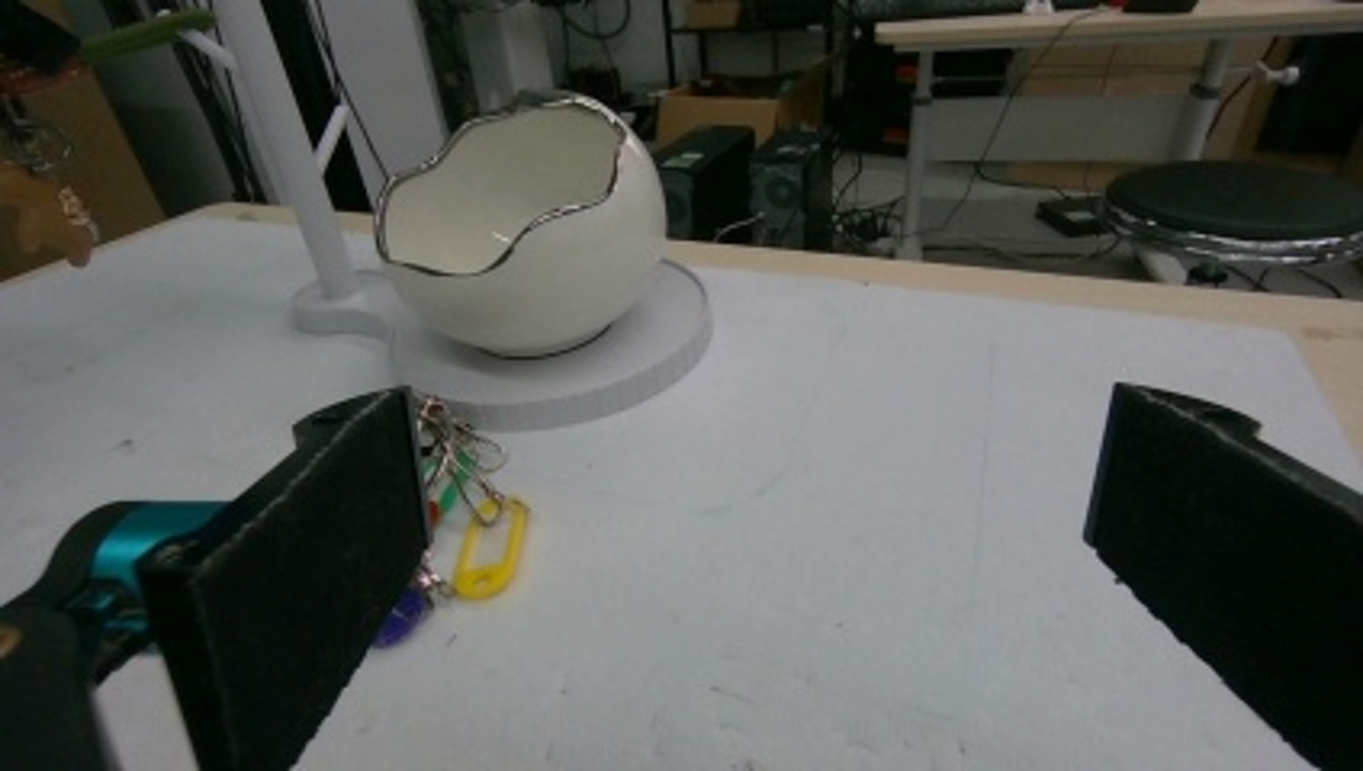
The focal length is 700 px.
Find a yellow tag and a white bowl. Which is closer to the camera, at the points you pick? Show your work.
Yellow tag: pixel (480, 579), depth: about 23.5 cm
White bowl: pixel (570, 242), depth: about 28.2 cm
Comparison: 23.5 < 28.2
Answer: yellow tag
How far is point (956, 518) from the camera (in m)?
0.244
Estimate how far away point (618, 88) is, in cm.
300.1
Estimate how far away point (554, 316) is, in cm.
30.0
